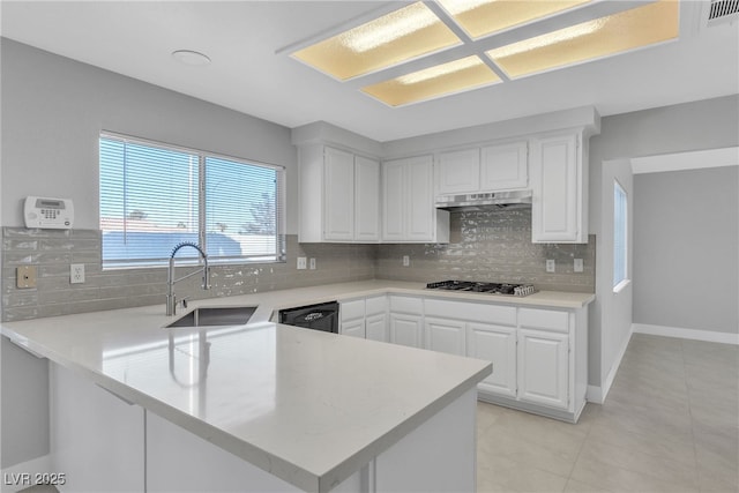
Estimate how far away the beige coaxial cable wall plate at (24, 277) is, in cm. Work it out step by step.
Edge pixels: (26, 264), (26, 289)
Physical size ~ 13.0 cm
Size in the image = 289 - 264 = 25 px
Focal length ~ 400 px
Depth = focal length * physical size / size in the image = 400 * 13.0 / 25 = 208.0 cm
